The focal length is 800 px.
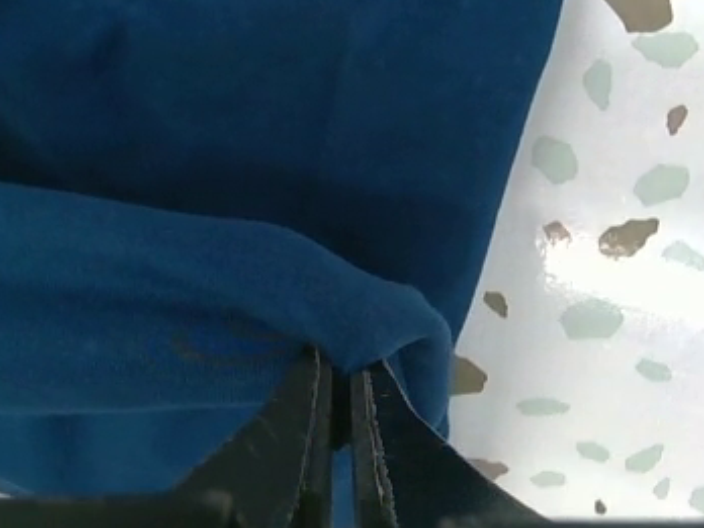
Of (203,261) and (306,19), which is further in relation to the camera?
(306,19)

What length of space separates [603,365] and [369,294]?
0.138 meters

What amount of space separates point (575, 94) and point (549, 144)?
16mm

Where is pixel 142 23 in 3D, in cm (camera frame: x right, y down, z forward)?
(-6.1, -7.0, 23.0)

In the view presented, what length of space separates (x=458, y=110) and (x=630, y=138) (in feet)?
0.175

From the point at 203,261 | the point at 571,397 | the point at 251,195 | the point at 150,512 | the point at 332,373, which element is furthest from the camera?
the point at 571,397

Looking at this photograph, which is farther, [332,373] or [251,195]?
[251,195]

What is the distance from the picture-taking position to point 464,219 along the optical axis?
0.750ft

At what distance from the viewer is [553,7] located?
20.8 cm

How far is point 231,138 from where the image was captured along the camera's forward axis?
238 millimetres

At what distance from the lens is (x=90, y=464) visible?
9.30 inches

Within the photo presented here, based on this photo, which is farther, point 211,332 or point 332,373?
point 211,332

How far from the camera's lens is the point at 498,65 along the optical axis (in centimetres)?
21.4

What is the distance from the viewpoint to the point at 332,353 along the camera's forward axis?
13.8 centimetres

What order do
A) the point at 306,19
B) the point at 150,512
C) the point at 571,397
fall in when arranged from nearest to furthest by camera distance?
1. the point at 150,512
2. the point at 306,19
3. the point at 571,397

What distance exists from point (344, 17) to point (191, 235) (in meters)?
0.093

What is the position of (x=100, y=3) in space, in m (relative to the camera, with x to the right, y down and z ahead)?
(-0.073, -0.076, 0.230)

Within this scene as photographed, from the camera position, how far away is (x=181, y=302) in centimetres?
15.6

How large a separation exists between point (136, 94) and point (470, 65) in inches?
3.90

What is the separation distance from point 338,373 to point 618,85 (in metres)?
0.138

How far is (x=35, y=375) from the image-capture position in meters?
0.164

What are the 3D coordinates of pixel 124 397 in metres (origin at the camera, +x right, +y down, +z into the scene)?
(-0.047, 0.028, 0.164)

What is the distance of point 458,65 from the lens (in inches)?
8.49
